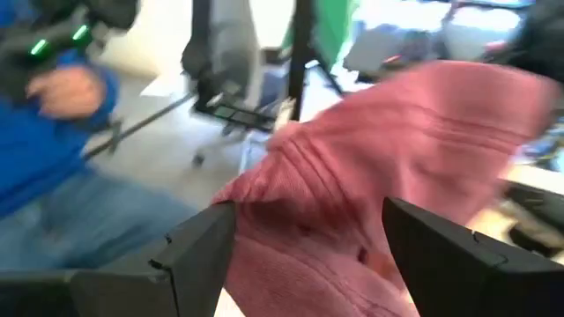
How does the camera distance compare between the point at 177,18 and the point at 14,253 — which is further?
the point at 177,18

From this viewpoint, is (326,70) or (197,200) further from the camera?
(197,200)

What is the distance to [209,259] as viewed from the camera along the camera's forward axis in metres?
0.078

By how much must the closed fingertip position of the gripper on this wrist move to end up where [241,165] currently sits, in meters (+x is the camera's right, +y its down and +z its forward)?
(-0.320, 0.026, 1.859)

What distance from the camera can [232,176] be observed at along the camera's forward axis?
1.885 meters

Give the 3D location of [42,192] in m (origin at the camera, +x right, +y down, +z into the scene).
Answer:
(-0.483, 0.067, 0.562)

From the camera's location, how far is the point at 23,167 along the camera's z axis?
0.543m

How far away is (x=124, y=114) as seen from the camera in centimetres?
249.5

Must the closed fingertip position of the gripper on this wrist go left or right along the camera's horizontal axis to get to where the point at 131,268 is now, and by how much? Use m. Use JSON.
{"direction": "left", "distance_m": 0.042}

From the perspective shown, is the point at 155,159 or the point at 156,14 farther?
the point at 156,14

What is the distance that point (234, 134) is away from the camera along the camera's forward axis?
2277 mm

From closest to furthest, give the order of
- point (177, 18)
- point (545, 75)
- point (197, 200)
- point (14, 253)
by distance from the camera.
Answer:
point (545, 75)
point (14, 253)
point (197, 200)
point (177, 18)

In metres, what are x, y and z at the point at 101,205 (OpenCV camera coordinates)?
(-0.386, 0.098, 0.595)

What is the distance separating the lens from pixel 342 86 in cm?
58.8

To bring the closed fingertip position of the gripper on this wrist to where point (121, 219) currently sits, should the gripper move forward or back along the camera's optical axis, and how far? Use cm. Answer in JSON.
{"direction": "forward", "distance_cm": 47.4}

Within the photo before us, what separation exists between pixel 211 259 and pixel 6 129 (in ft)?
2.206

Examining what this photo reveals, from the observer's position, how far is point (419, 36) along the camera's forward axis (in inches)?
44.65

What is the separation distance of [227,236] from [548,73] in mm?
275

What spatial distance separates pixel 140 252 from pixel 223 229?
28mm

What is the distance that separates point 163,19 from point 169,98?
2.514ft

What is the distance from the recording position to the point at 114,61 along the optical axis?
3233mm

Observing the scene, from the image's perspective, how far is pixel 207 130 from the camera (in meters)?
2.330

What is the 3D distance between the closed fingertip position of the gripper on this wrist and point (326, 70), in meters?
0.504

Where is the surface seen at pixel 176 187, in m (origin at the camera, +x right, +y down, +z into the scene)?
(-0.683, 0.183, 1.783)

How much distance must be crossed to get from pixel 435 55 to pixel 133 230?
1.039m

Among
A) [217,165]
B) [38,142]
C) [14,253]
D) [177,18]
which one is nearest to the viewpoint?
[14,253]

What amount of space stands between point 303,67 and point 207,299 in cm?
54.1
